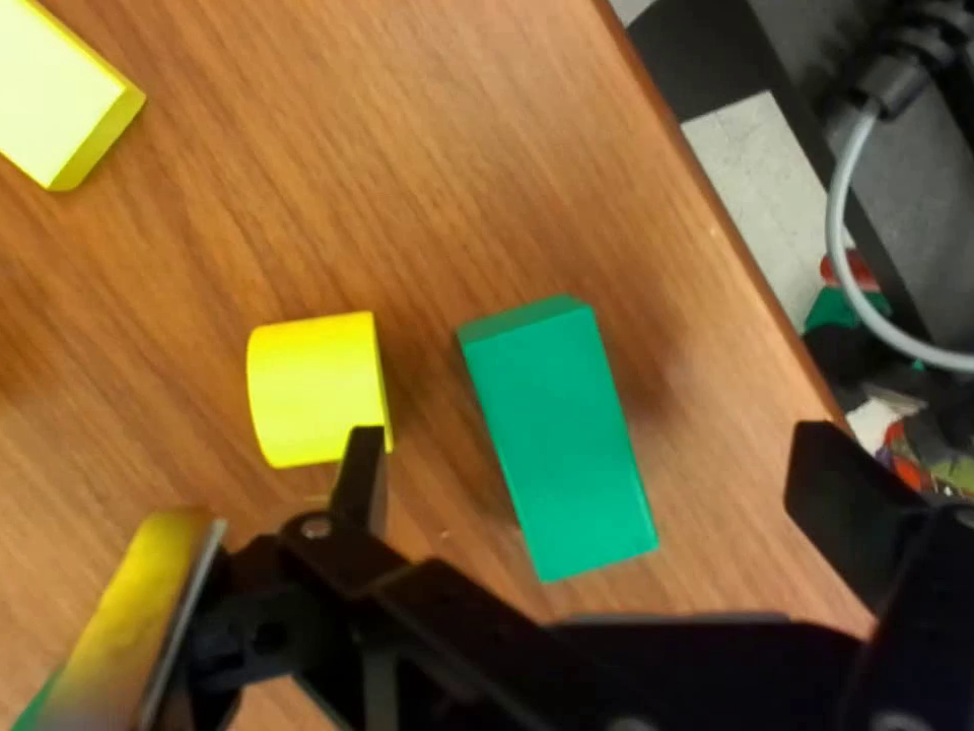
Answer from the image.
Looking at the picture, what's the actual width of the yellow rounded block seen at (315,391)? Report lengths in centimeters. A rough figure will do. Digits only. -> 3
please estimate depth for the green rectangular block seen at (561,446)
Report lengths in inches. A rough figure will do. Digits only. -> 7
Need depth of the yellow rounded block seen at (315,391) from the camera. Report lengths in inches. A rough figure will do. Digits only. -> 7
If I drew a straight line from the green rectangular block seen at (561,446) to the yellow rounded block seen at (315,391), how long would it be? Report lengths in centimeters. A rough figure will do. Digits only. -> 6
